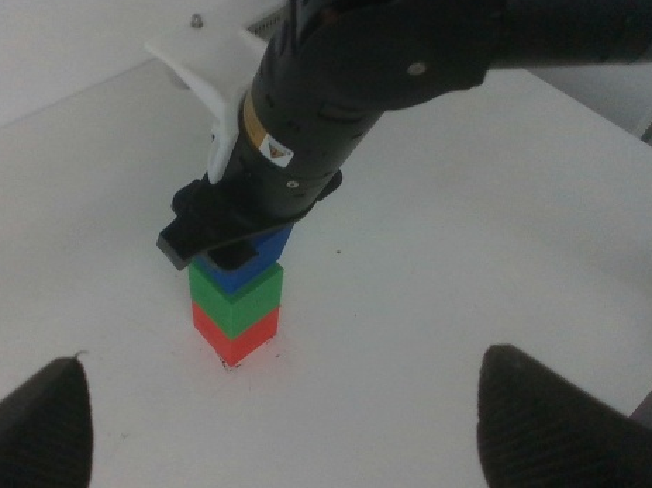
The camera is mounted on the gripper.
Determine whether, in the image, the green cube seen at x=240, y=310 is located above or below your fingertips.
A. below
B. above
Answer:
B
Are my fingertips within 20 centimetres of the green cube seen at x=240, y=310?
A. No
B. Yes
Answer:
A
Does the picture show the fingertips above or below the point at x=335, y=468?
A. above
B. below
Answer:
A
